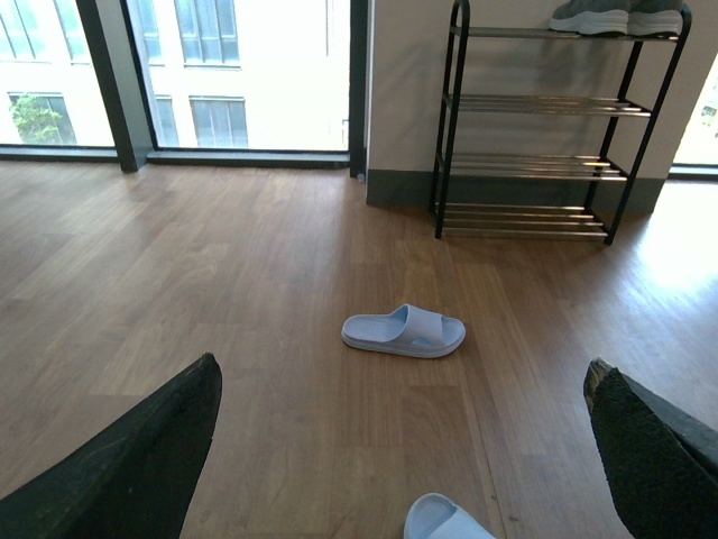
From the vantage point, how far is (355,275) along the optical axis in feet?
3.529

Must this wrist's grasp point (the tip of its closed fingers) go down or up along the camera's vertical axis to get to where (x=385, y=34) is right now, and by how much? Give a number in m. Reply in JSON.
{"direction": "up", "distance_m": 0.649}

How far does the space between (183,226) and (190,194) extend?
0.241m

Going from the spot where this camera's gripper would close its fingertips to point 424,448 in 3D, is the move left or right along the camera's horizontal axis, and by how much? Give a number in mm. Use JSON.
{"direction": "right", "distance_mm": 91}

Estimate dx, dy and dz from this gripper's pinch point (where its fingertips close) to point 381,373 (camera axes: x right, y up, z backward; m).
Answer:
(0.033, -0.152, -0.698)

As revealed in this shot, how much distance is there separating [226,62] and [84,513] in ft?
6.404

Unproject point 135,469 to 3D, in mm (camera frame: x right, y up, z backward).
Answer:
(-35, -30, -69)

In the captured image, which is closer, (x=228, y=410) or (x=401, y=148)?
(x=228, y=410)

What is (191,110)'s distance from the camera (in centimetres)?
183.3

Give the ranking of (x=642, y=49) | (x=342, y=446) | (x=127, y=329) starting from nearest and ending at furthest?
(x=342, y=446) → (x=127, y=329) → (x=642, y=49)

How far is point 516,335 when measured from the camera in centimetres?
89.5

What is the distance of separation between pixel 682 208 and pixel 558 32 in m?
0.736

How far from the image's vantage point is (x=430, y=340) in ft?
2.703

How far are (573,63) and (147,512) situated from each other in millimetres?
1361

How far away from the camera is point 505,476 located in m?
0.636

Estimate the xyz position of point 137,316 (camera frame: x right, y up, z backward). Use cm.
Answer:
(-46.0, -8.4, -92.7)

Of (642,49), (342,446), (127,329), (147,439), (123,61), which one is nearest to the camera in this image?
(147,439)

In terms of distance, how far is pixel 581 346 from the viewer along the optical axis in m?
0.868

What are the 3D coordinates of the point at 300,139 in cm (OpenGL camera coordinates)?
(-24.6, 57.2, -188.4)

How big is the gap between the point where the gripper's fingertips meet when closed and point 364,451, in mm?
613

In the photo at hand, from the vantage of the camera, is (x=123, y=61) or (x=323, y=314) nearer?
(x=323, y=314)

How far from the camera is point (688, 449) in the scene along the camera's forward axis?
2.79 inches

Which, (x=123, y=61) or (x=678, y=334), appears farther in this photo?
(x=123, y=61)

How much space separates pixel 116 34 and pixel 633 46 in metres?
1.637

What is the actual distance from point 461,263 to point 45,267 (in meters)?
1.029

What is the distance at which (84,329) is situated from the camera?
0.889m

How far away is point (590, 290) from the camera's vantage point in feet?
3.382
